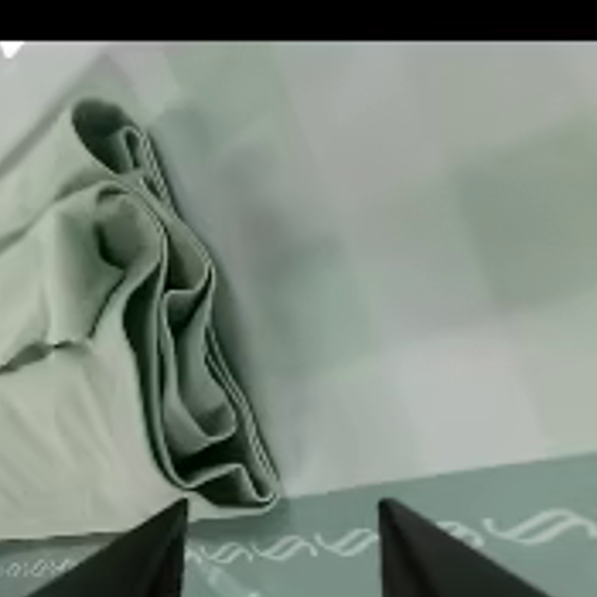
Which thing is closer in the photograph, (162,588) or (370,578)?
(162,588)

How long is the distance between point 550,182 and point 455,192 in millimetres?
27

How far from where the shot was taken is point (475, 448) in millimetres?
236

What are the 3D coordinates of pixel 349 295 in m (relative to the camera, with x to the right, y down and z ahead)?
(0.016, -0.001, 0.253)

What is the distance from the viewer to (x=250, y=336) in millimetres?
285

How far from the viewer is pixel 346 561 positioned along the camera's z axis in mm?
283

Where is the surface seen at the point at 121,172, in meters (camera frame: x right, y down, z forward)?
(-0.067, -0.047, 0.298)

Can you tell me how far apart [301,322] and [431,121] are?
82mm

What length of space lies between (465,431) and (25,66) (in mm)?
230

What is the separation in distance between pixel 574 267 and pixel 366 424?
8.9 centimetres

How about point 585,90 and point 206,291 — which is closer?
point 585,90

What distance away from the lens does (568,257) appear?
20.5 cm

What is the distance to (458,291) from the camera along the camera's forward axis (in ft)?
0.74

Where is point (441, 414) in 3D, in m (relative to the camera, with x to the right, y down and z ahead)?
(0.044, 0.036, 0.240)

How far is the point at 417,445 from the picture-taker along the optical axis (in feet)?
0.82

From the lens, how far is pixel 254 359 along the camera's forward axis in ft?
0.94

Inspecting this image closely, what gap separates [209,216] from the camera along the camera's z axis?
285 millimetres

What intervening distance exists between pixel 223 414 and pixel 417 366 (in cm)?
8.6

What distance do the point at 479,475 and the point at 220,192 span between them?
131 millimetres

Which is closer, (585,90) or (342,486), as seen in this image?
(585,90)

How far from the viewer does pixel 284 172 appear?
25.9cm
